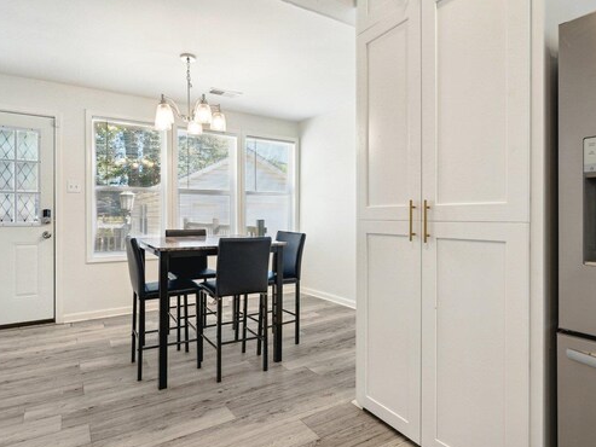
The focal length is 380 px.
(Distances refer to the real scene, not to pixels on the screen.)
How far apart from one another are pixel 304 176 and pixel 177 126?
190cm

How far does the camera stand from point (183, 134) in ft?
15.4

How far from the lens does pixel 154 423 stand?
6.80ft

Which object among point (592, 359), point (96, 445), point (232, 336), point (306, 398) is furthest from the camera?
point (232, 336)

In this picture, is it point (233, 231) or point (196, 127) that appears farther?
point (233, 231)

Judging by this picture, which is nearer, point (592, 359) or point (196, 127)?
point (592, 359)

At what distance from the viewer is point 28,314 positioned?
3864 mm

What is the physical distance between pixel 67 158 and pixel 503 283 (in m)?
4.24

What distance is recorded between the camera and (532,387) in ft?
4.40

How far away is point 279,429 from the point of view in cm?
202

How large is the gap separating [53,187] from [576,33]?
14.5 feet

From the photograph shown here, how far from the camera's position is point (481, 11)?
1.47 metres

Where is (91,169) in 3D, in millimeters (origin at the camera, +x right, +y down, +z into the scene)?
(-2282, -594, 4150)

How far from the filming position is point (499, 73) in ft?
4.65

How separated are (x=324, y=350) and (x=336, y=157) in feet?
8.60

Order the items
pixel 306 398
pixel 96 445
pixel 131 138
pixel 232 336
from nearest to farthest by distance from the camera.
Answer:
pixel 96 445 < pixel 306 398 < pixel 232 336 < pixel 131 138

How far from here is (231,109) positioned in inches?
194

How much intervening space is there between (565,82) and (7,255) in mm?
4599

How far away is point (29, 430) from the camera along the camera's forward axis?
202cm

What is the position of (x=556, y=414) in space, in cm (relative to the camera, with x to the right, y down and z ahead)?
(92, 68, 135)

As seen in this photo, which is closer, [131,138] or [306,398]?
[306,398]

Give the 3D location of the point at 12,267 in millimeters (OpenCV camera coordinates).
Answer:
(-2858, 441, 3776)

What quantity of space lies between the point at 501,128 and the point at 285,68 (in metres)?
2.54
